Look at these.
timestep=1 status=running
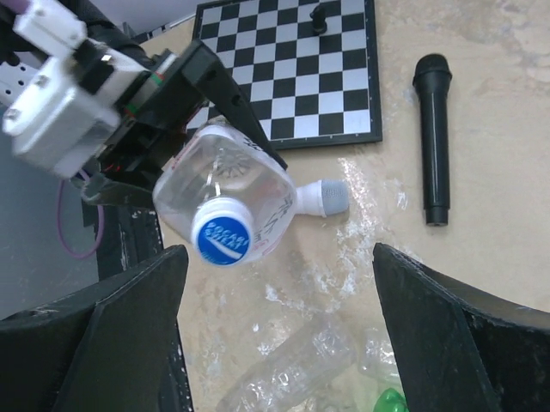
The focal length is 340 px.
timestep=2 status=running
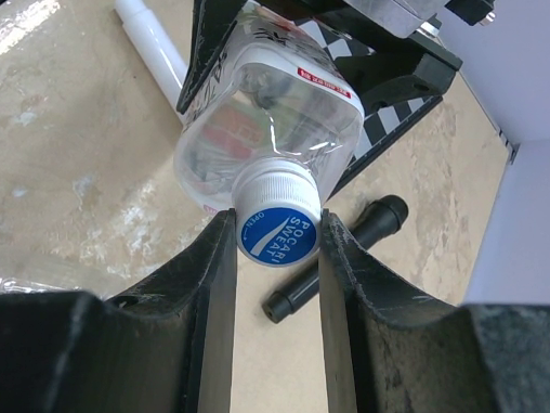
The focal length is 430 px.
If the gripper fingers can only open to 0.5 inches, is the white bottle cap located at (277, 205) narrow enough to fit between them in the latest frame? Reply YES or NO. NO
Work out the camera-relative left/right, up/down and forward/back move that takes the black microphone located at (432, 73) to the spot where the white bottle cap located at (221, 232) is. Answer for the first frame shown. left 8.8 inches / down 7.4 inches / back 11.2 inches
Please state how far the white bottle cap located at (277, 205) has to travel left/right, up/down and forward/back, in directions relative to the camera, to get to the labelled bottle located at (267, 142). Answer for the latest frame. left 0.2 inches / up 0.9 inches / forward 1.5 inches
